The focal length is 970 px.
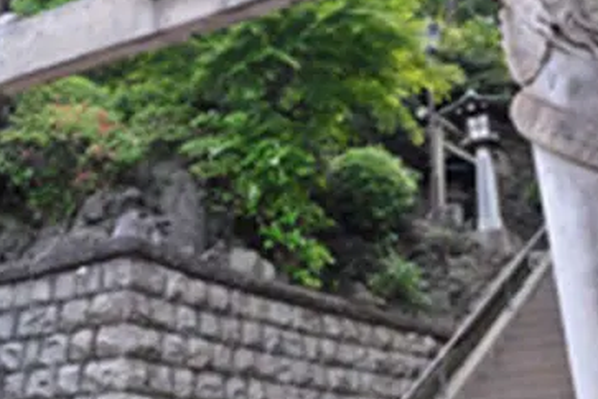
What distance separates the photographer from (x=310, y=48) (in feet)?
33.5

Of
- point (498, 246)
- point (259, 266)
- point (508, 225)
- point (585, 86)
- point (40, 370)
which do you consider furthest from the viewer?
point (508, 225)

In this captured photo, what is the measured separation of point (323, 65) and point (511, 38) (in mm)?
7348

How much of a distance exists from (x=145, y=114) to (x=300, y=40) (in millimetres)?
2081

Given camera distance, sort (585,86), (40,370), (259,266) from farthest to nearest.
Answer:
(259,266) → (40,370) → (585,86)

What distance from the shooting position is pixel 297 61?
10184 millimetres

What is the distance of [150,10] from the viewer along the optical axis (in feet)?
14.8

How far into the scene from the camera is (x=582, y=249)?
260 centimetres

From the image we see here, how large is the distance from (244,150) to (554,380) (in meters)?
4.21

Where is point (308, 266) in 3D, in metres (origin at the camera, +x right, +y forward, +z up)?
(0.12, 11.05, -0.74)

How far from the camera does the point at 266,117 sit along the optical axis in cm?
1043

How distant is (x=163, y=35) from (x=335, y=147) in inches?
327

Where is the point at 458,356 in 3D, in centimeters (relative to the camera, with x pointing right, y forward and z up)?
(137, 833, -133)

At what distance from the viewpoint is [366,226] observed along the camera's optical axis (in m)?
13.1

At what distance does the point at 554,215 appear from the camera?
2.68 m

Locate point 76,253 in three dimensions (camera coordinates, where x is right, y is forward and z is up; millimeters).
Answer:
(-1700, 7655, -400)

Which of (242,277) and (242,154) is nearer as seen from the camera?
(242,277)

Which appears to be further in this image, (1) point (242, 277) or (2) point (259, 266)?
(2) point (259, 266)

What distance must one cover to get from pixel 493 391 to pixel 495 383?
14 centimetres

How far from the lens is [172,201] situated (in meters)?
10.7

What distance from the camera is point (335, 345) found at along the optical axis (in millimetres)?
8985

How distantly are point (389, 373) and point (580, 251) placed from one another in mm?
7154

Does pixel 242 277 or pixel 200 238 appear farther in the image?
pixel 200 238
